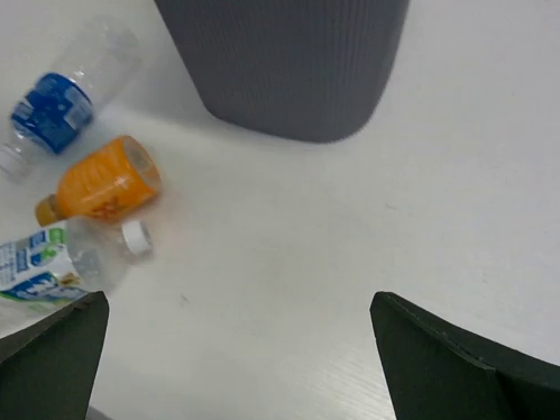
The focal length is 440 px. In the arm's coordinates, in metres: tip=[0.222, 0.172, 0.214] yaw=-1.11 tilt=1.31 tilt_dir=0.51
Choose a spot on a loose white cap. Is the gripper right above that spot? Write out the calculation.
Loose white cap: at (138, 236)
Going straight down, the gripper lands at: (292, 389)
Error right in the picture ≈ -0.122 m
Error up in the picture ≈ 0.124 m
Picture right, in the arm's axes = (cos(yaw), sin(yaw)) = (cos(-1.11), sin(-1.11)) = (0.445, -0.896)
Picture up, in the arm's axes = (-sin(yaw), cos(yaw)) = (0.896, 0.445)
Move = error right × picture right + error up × picture up = -0.122 × (0.445, -0.896) + 0.124 × (0.896, 0.445) = (0.057, 0.164) m
Goal = tip + move = (0.222, 0.172) + (0.057, 0.164) = (0.279, 0.336) m
Length of the move = √(0.057² + 0.164²) = 0.174 m
Lined up (within 0.02 m)? 0.174 ≥ 0.02, so no
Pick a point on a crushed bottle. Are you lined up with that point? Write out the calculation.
Crushed bottle: at (26, 276)
Going straight down, the gripper lands at: (292, 389)
Error right in the picture ≈ -0.208 m
Error up in the picture ≈ 0.087 m
Picture right, in the arm's axes = (cos(yaw), sin(yaw)) = (cos(-1.11), sin(-1.11)) = (0.445, -0.896)
Picture up, in the arm's axes = (-sin(yaw), cos(yaw)) = (0.896, 0.445)
Move = error right × picture right + error up × picture up = -0.208 × (0.445, -0.896) + 0.087 × (0.896, 0.445) = (-0.015, 0.225) m
Goal = tip + move = (0.222, 0.172) + (-0.015, 0.225) = (0.207, 0.397) m
Length of the move = √((-0.015)² + 0.225²) = 0.225 m
Lined up (within 0.02 m)? 0.225 ≥ 0.02, so no
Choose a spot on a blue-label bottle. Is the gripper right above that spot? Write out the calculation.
Blue-label bottle: at (60, 108)
Going straight down, the gripper lands at: (292, 389)
Error right in the picture ≈ -0.223 m
Error up in the picture ≈ 0.282 m
Picture right, in the arm's axes = (cos(yaw), sin(yaw)) = (cos(-1.11), sin(-1.11)) = (0.445, -0.896)
Picture up, in the arm's axes = (-sin(yaw), cos(yaw)) = (0.896, 0.445)
Move = error right × picture right + error up × picture up = -0.223 × (0.445, -0.896) + 0.282 × (0.896, 0.445) = (0.153, 0.325) m
Goal = tip + move = (0.222, 0.172) + (0.153, 0.325) = (0.375, 0.497) m
Length of the move = √(0.153² + 0.325²) = 0.359 m
Lined up (within 0.02 m)? 0.359 ≥ 0.02, so no
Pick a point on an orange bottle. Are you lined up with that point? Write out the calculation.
Orange bottle: at (104, 180)
Going straight down, the gripper lands at: (292, 389)
Error right in the picture ≈ -0.149 m
Error up in the picture ≈ 0.171 m
Picture right, in the arm's axes = (cos(yaw), sin(yaw)) = (cos(-1.11), sin(-1.11)) = (0.445, -0.896)
Picture up, in the arm's axes = (-sin(yaw), cos(yaw)) = (0.896, 0.445)
Move = error right × picture right + error up × picture up = -0.149 × (0.445, -0.896) + 0.171 × (0.896, 0.445) = (0.087, 0.210) m
Goal = tip + move = (0.222, 0.172) + (0.087, 0.210) = (0.309, 0.382) m
Length of the move = √(0.087² + 0.210²) = 0.227 m
Lined up (within 0.02 m)? 0.227 ≥ 0.02, so no
